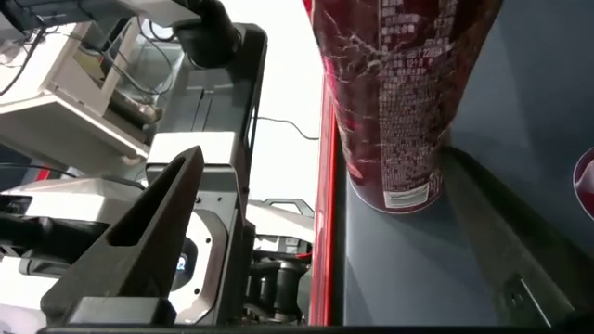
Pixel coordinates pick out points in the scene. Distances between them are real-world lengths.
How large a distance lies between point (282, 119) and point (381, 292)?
4.219 feet

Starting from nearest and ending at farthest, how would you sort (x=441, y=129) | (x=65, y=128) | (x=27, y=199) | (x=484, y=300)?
1. (x=441, y=129)
2. (x=484, y=300)
3. (x=27, y=199)
4. (x=65, y=128)

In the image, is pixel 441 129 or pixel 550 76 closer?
pixel 441 129

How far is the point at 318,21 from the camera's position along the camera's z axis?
8.6cm

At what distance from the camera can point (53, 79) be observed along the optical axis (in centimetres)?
86.6

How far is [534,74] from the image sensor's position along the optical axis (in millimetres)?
207

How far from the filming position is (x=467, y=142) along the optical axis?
7.90 inches

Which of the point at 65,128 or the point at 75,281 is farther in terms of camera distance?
the point at 65,128

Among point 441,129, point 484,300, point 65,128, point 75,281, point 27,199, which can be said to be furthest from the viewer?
point 65,128

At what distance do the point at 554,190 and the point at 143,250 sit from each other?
21.4 centimetres

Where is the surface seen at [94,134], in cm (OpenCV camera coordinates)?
(-72.4, -11.7, 108.8)

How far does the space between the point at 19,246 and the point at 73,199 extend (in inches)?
5.32

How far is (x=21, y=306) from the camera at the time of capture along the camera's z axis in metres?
0.345

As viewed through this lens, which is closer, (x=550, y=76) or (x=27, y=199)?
(x=550, y=76)

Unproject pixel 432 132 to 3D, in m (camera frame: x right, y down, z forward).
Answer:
(0.054, -0.013, 0.118)

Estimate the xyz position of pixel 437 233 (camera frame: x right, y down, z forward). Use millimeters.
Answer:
(92, 43, 195)

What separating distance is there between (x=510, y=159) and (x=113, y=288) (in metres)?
0.215

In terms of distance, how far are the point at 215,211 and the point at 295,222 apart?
56.4 cm

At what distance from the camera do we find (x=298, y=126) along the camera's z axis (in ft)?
4.577

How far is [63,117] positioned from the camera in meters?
1.002

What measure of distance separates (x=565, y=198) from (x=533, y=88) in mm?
77

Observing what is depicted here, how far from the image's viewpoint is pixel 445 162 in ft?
0.390

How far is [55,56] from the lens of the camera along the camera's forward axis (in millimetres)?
886
